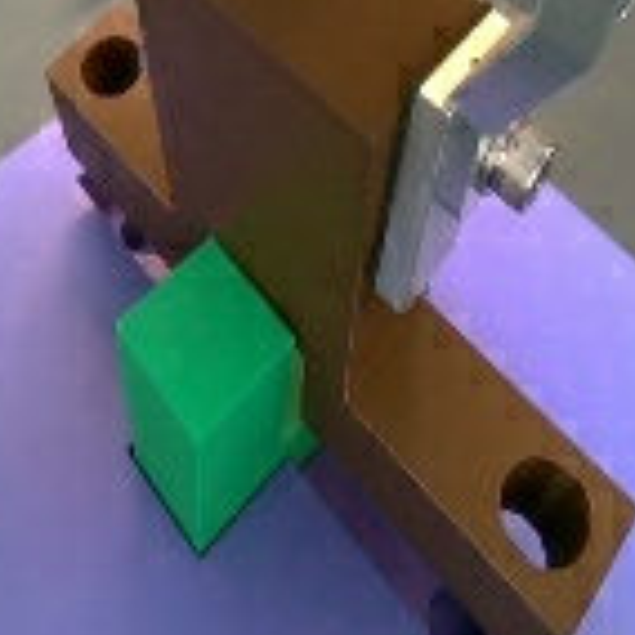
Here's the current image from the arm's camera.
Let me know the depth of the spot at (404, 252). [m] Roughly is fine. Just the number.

0.14

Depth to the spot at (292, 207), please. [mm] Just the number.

145

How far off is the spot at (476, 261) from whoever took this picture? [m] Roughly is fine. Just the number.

0.25

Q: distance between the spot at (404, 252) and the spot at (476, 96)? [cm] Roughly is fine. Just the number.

3

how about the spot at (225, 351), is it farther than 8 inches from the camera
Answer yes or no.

No

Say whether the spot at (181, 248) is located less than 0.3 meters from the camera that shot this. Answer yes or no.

Yes

